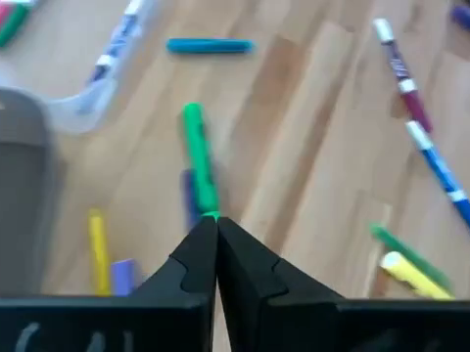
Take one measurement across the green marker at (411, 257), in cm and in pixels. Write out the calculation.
Real span ≈ 9.4 cm
Edges: (370, 226), (450, 287)
Span in the image = √((450 − 370)² + (287 − 226)²) = 101 px
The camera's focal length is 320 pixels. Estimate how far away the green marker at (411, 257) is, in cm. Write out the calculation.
Distance = focal length × real span ÷ span in the image = 320 × 9.4 ÷ 101 = 29.8 cm
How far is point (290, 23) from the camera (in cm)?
33.5
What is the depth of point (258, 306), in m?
0.063
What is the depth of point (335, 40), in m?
0.339
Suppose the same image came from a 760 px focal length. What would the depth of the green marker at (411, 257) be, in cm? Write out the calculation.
Distance = focal length × real span ÷ span in the image = 760 × 9.4 ÷ 101 = 70.7 cm
